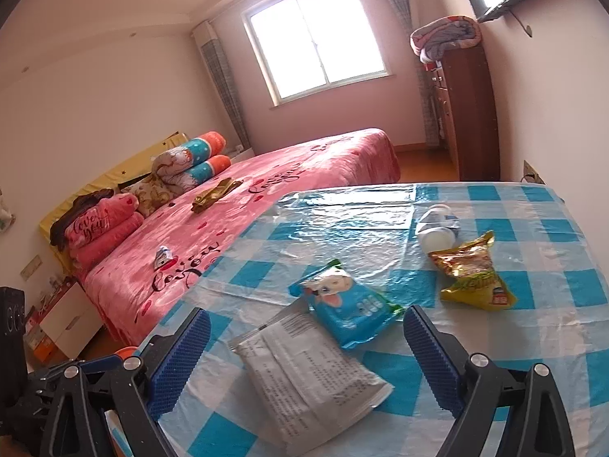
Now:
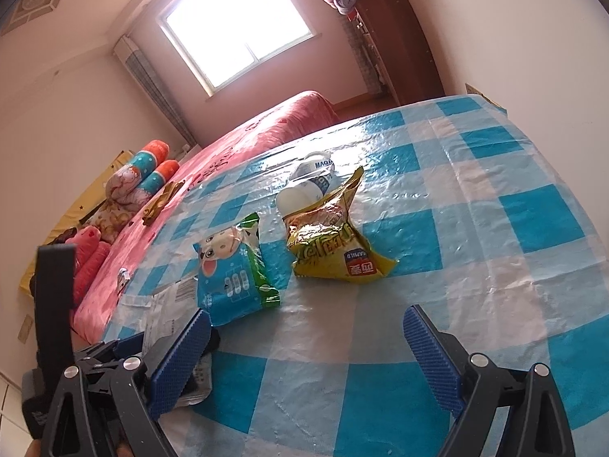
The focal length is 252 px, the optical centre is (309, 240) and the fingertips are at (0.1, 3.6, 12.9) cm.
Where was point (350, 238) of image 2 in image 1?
[496, 279]
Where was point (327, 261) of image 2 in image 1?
[482, 292]
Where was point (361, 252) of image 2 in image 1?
[501, 290]
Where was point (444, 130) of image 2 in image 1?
[529, 214]
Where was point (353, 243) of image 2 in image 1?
[498, 283]
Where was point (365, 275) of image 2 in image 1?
[499, 305]
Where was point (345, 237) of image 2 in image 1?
[494, 278]
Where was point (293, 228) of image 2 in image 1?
[450, 264]
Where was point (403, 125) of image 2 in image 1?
[499, 200]
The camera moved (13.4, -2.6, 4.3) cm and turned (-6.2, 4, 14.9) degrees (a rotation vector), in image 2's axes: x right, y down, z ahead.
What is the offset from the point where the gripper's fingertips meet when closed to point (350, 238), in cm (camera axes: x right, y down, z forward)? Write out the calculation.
Match in image 1: (496, 279)
Lens distortion: too large to triangulate
Estimated depth ≈ 14.9 cm
Right of the camera = (x − centre x) × depth / focal length = (350 − 309) × 14.9 / 252 = 2.4 cm
Down from the camera = (y − centre y) × depth / focal length = (238 − 240) × 14.9 / 252 = -0.1 cm
From the fingertips = (right, down, depth) − fingertips = (2.4, -0.1, 14.9) − (0.1, 3.6, 12.9) = (2.3, -3.7, 2.0) cm
If I closed now, would that point be between the fingertips? no
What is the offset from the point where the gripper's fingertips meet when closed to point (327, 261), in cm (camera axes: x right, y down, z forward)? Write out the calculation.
Match in image 1: (482, 292)
Lens distortion: too large to triangulate
Estimated depth ≈ 15.3 cm
Right of the camera = (x − centre x) × depth / focal length = (327 − 309) × 15.3 / 252 = 1.1 cm
Down from the camera = (y − centre y) × depth / focal length = (261 − 240) × 15.3 / 252 = 1.3 cm
From the fingertips = (right, down, depth) − fingertips = (1.1, 1.3, 15.3) − (0.1, 3.6, 12.9) = (1.0, -2.3, 2.4) cm
If I closed now, would that point be between the fingertips? no
